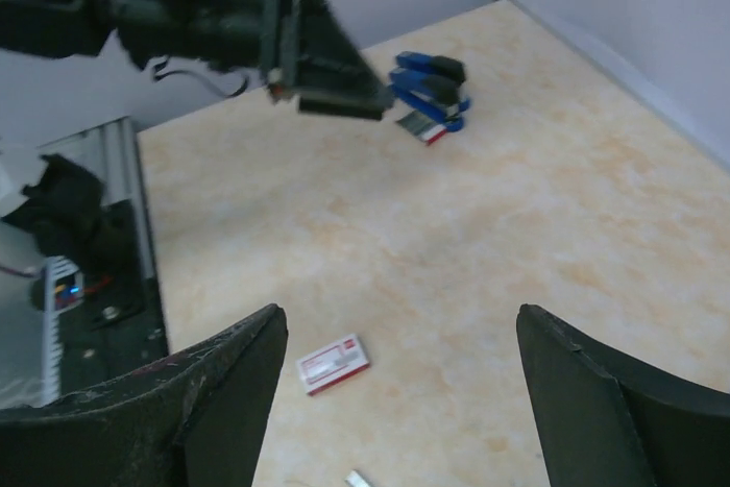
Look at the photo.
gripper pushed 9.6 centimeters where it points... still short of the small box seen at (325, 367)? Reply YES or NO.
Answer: YES
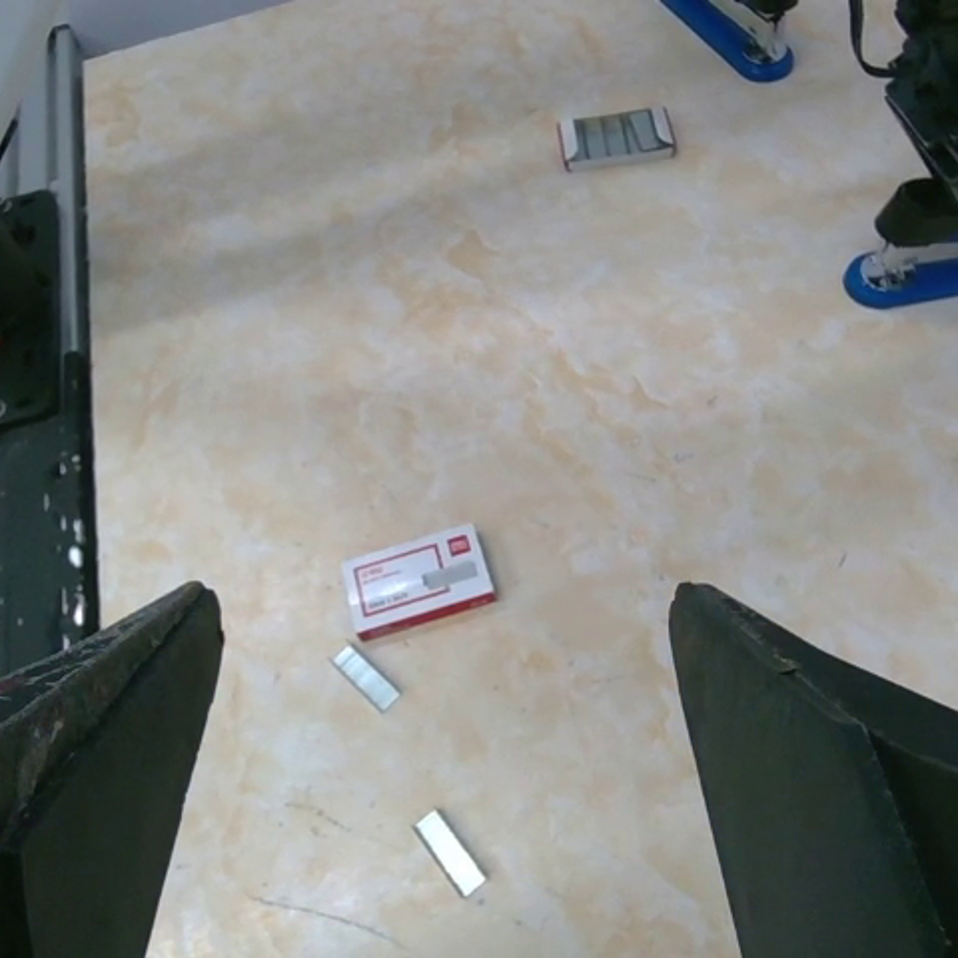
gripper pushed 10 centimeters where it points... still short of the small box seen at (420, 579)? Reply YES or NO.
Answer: YES
